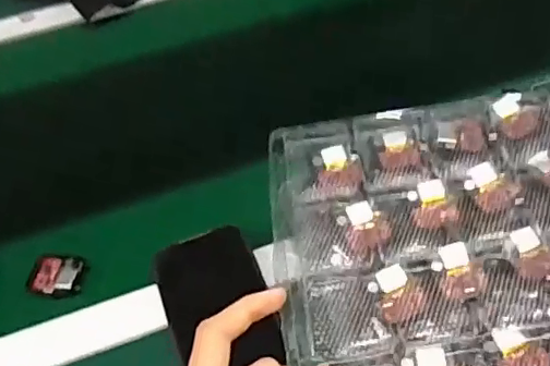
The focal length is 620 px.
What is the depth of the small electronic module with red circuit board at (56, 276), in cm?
51.9
